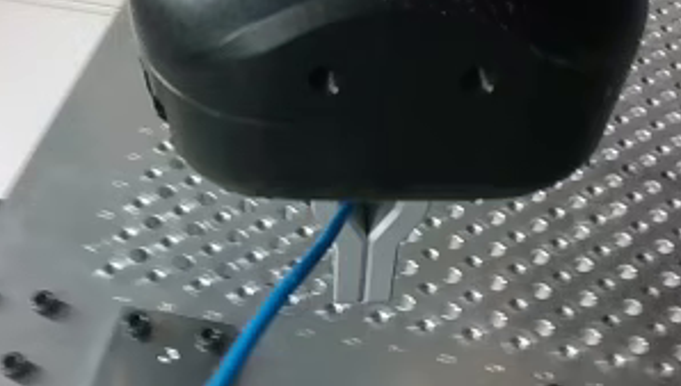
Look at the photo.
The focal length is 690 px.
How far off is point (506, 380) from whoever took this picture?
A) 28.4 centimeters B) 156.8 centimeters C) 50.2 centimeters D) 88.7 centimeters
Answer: A) 28.4 centimeters
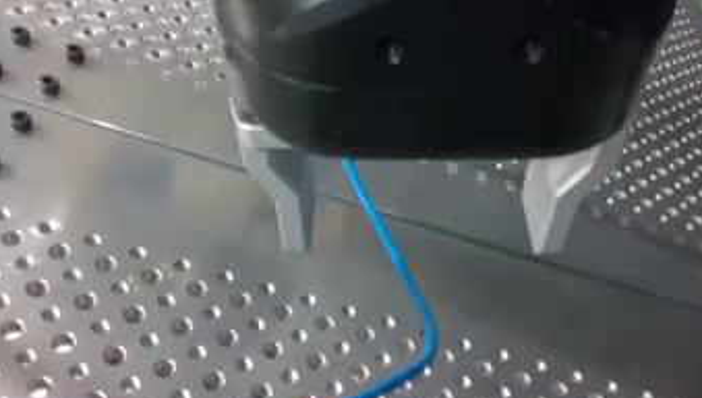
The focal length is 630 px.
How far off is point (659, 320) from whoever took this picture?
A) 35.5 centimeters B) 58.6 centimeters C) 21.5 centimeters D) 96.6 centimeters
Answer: A) 35.5 centimeters
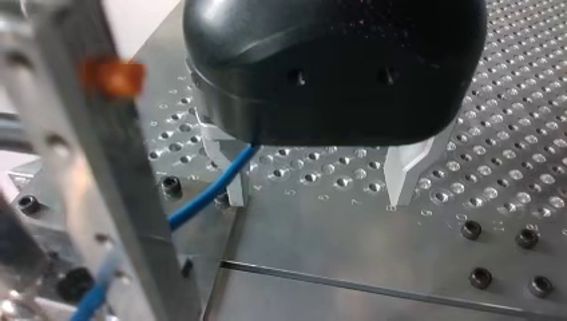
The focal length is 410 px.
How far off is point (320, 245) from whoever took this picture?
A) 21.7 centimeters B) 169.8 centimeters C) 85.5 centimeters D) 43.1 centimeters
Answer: A) 21.7 centimeters
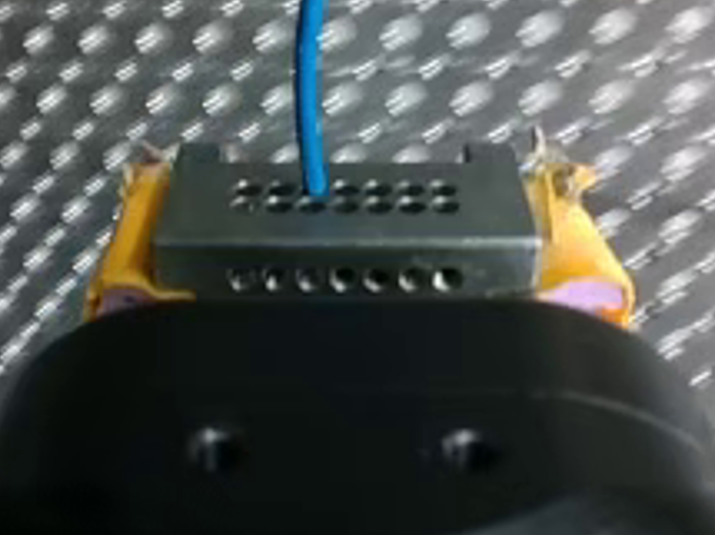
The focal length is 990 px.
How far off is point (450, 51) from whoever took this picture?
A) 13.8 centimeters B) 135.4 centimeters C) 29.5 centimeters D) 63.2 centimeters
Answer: C) 29.5 centimeters
